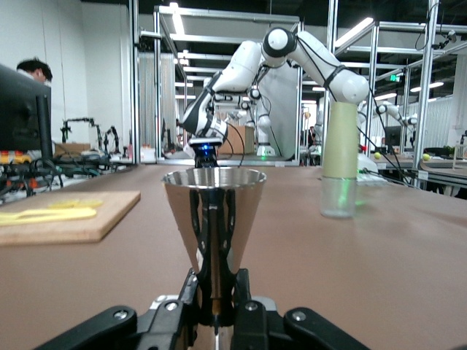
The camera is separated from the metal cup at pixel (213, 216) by 10.6 cm.
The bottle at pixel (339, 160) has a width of 6.3 cm.
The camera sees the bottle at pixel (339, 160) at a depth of 56.3 cm.
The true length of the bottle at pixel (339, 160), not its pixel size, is 22.9 cm.
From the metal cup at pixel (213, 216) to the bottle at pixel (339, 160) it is 50.7 cm.
